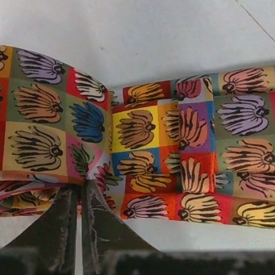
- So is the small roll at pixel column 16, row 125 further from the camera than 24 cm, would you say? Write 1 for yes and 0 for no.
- 0
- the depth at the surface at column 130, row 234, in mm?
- Roughly 88 mm.
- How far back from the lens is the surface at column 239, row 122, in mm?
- Its depth is about 143 mm.
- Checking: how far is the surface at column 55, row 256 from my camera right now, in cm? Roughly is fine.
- 7 cm.
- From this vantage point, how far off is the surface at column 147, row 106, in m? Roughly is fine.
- Looks like 0.16 m.
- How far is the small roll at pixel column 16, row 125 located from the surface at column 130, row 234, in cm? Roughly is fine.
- ~6 cm
